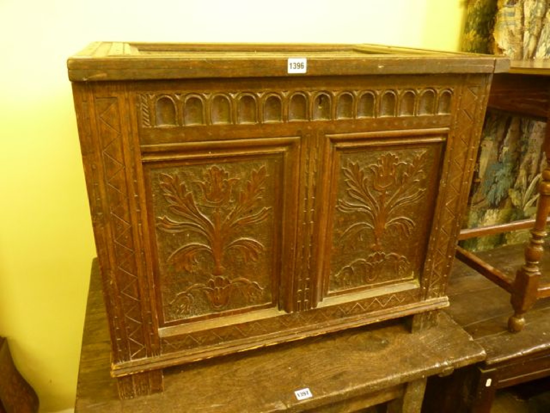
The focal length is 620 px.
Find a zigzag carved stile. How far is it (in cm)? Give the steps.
Position in the image: (121, 231)
Edge pixels: (108, 99), (134, 357)
Apparent span = √((134 - 108)² + (357 - 99)²) = 259 px
Real span ≈ 42.0 cm
Distance from the camera = focal length · real span / apparent span = 620 · 42.0 / 259 = 100.5 cm
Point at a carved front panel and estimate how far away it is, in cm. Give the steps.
Position in the image: (216, 234)
Edge pixels: (208, 317), (227, 157)
Apparent span = √((227 - 208)² + (317 - 157)²) = 161 px
Real span ≈ 27.9 cm
Distance from the camera = focal length · real span / apparent span = 620 · 27.9 / 161 = 107.4 cm
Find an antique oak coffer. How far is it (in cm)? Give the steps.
Position in the image: (269, 188)
Edge pixels: (94, 234), (477, 139)
Apparent span = √((477 - 94)² + (234 - 139)²) = 395 px
Real span ≈ 68.4 cm
Distance from the camera = focal length · real span / apparent span = 620 · 68.4 / 395 = 107.4 cm
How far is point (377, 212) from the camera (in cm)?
115.6
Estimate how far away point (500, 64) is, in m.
1.074
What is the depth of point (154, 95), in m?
0.946
